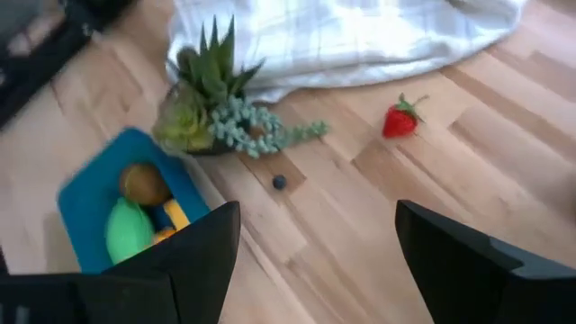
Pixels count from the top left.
- Would you be wrong to say the red toy strawberry at pixel x=400, y=122 is in neither the centre nor the right of the picture?
- yes
- To drag the red toy strawberry at pixel x=400, y=122 away from the dark textured berry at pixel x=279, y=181, should I pull it rightward in the picture?
- yes
- If pixels are streamed from the bottom row upward, does the dark textured berry arrive after the red toy strawberry at pixel x=400, y=122?
- no
